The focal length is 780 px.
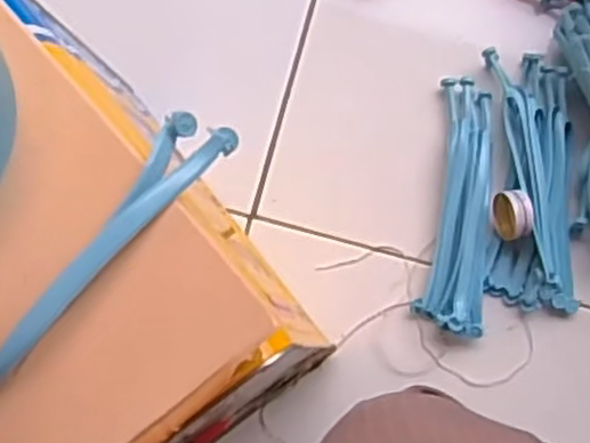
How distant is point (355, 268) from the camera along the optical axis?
650mm

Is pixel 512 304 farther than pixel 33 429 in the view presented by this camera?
Yes

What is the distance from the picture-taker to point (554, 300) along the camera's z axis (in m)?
0.60

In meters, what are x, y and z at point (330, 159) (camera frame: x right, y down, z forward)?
(0.032, -0.051, 0.676)

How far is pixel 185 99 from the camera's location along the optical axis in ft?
2.31

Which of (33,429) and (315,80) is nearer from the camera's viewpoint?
(33,429)

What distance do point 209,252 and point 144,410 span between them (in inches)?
3.33

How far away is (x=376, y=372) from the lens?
63.4cm

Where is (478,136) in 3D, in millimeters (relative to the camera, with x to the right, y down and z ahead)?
(148, -70, 631)

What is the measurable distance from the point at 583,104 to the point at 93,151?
37.9cm

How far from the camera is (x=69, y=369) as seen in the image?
0.42 metres

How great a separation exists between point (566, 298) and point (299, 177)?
9.53 inches

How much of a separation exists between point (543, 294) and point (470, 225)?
8.1 cm

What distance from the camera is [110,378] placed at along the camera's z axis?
0.41m

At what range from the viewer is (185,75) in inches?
28.04

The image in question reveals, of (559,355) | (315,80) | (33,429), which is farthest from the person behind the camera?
(315,80)

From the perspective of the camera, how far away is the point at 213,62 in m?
0.71

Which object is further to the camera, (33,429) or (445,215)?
(445,215)

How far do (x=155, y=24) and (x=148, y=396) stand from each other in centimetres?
41.0

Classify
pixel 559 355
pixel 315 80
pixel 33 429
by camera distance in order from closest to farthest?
1. pixel 33 429
2. pixel 559 355
3. pixel 315 80

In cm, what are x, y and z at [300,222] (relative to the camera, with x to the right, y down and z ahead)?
(0.7, 0.2, 66.6)

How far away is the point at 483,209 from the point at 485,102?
9.0 centimetres

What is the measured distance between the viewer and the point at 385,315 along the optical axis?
0.64m
